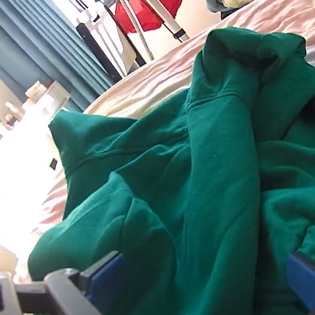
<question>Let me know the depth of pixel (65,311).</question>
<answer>0.07 m</answer>
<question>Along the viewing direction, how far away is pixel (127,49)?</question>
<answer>1.32 m</answer>
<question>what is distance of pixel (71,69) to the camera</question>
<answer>2.06 m</answer>
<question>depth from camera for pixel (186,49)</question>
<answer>0.74 m</answer>
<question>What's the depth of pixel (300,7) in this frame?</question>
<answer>0.55 m</answer>
